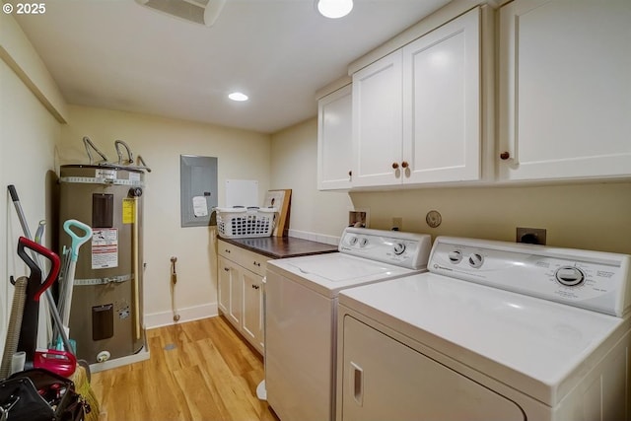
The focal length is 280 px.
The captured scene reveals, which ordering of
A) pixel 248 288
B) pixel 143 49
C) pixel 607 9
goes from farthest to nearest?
pixel 248 288, pixel 143 49, pixel 607 9

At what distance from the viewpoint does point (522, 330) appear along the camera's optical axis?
794 mm

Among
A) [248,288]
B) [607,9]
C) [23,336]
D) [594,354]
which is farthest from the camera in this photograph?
[248,288]

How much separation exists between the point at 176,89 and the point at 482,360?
2.43 meters

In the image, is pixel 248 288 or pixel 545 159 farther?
pixel 248 288

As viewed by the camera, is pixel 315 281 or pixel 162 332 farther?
pixel 162 332

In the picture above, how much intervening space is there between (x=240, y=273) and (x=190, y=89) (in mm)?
1582

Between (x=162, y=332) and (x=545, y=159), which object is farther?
(x=162, y=332)

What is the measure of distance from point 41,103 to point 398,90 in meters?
2.32

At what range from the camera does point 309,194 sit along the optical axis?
2.84 metres

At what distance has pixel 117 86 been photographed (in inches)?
81.4

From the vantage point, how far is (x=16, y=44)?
4.29ft

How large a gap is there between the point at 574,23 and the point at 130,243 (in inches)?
112

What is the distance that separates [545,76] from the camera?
101cm

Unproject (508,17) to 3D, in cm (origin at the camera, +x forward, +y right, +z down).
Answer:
(110, 77, -77)

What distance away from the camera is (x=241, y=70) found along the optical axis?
183cm

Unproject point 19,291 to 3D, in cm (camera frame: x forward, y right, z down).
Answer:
(123, -132, 36)

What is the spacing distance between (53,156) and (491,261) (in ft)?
9.98

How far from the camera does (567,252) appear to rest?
3.34ft

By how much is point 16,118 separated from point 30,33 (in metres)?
0.44

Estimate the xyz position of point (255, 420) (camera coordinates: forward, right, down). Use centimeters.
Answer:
(162, -35, 123)

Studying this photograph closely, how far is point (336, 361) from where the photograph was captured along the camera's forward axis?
116 centimetres

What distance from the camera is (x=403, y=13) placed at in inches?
50.8
